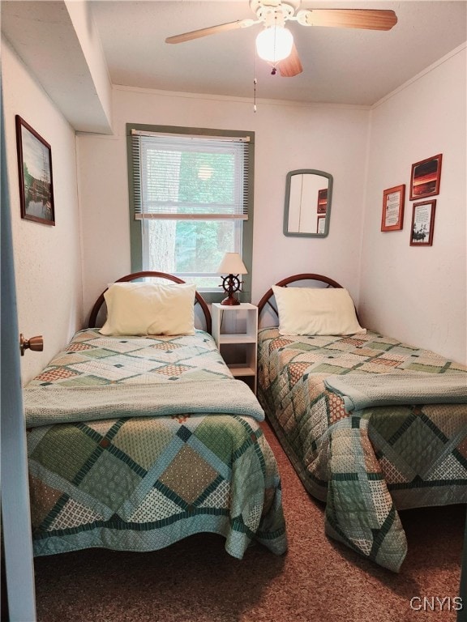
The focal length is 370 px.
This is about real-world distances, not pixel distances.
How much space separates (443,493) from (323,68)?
8.64ft

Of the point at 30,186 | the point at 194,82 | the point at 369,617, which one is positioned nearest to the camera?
the point at 369,617

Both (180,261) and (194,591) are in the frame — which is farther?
(180,261)

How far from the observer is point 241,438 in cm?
138

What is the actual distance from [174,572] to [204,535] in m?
0.22

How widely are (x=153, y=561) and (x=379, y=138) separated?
10.9 feet

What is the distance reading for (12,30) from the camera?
147cm

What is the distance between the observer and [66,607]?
1.30 meters

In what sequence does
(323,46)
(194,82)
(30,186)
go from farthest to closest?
(194,82)
(323,46)
(30,186)

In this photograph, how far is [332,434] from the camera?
167cm

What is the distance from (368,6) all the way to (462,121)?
0.88m

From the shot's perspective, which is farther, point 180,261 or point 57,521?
point 180,261

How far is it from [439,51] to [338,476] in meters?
2.57

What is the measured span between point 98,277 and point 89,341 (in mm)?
761

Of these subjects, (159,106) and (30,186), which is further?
(159,106)

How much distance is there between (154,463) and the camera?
1333 millimetres

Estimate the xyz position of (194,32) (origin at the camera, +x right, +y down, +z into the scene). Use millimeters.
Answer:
(-181, -1305, 1738)

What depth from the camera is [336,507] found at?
61.6 inches

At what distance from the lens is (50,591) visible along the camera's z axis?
1.36 m

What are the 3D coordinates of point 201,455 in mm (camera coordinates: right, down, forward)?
(-118, 534, 1367)

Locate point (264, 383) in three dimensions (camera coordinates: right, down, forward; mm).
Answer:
(234, 545, 2783)

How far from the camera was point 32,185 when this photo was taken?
191 centimetres

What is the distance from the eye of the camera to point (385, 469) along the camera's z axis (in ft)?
5.23
